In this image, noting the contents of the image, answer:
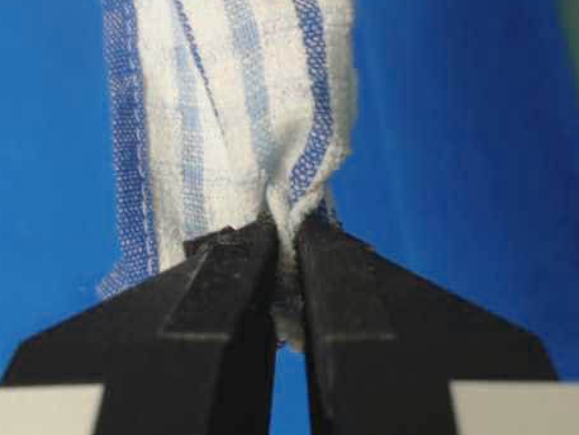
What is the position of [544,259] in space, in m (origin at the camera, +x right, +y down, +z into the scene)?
(0.168, 0.028, 0.542)

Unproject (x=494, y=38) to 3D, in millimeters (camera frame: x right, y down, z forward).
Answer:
(142, -124, 568)

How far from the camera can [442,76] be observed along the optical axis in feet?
1.813

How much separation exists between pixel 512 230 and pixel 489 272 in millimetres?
34

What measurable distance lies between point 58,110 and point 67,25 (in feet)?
0.177

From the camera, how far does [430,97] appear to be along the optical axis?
54.8cm

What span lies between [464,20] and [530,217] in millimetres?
142

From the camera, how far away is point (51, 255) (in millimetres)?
468

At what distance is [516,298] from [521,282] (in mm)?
12

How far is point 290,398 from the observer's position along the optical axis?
0.475m

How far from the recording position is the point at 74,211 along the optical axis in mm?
475

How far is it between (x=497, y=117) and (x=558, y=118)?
0.149 ft

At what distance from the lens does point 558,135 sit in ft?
1.846

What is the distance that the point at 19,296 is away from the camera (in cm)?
46.0

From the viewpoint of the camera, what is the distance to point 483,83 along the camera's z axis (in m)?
0.559

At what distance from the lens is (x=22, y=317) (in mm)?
458

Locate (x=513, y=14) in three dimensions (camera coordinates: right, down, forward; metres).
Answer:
(0.158, -0.143, 0.575)

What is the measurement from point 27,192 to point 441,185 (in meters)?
0.257
